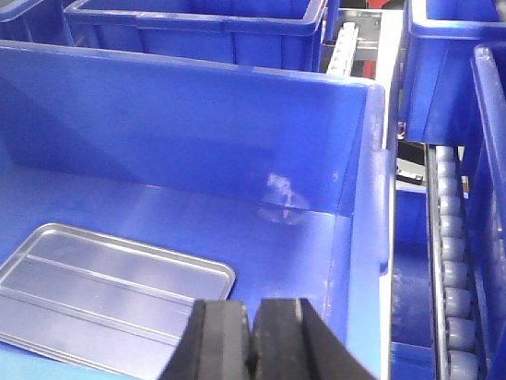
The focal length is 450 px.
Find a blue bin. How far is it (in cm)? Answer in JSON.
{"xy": [269, 34], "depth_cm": 59.9}
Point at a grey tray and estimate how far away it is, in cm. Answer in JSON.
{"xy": [78, 295], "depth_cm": 46.6}
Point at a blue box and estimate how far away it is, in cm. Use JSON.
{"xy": [445, 28], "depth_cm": 53.1}
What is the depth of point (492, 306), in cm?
41.7
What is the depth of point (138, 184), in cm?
59.9
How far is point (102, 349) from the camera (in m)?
0.422
